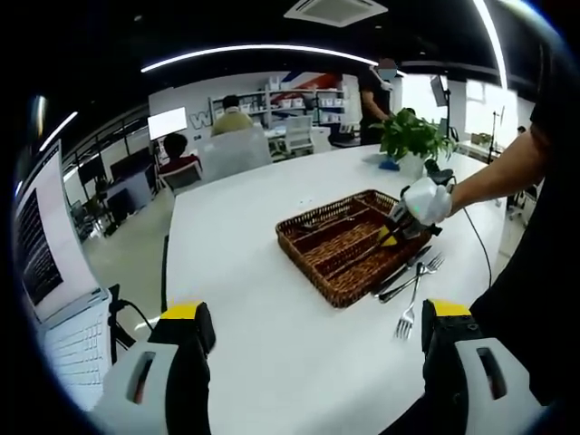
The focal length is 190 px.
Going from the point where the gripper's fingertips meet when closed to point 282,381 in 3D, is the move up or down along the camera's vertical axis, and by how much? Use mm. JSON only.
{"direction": "down", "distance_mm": 171}

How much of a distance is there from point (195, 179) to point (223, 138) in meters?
0.709

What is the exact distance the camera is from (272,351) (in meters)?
0.244

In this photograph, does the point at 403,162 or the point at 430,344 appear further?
the point at 403,162

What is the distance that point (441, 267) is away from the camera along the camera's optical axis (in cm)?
34.9

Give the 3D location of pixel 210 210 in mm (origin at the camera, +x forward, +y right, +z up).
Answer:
(661, -368, 49)

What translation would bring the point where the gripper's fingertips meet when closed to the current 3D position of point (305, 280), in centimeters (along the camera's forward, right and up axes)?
(24.4, -0.1, -6.2)

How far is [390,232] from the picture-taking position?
0.386 meters

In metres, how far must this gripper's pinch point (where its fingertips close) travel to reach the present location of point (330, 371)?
0.185

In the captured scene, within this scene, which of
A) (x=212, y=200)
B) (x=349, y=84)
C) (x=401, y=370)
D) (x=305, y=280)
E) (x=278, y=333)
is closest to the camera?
(x=401, y=370)

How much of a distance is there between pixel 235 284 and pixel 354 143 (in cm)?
187.0

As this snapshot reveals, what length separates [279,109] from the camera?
15.284 feet

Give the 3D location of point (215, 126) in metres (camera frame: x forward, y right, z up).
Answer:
(1.836, -1.078, 1.132)

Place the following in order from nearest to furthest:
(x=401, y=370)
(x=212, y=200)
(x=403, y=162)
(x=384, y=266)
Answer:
(x=401, y=370) < (x=384, y=266) < (x=212, y=200) < (x=403, y=162)

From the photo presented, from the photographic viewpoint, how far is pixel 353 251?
0.394 meters

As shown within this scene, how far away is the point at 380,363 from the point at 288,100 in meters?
5.787

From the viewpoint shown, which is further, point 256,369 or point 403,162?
point 403,162

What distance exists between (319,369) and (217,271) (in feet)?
0.995

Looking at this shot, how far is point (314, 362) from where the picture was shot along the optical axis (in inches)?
8.94

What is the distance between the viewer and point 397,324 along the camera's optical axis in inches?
10.29

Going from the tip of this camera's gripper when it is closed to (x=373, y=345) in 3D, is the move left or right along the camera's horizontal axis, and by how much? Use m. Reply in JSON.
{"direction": "right", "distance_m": 0.104}

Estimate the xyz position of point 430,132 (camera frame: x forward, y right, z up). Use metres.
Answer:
(0.615, 0.510, 0.379)

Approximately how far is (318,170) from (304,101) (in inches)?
134.07

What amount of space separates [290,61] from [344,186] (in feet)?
17.726

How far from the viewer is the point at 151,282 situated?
1364mm

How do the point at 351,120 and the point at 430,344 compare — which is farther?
the point at 351,120

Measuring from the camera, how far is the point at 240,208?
2.127ft
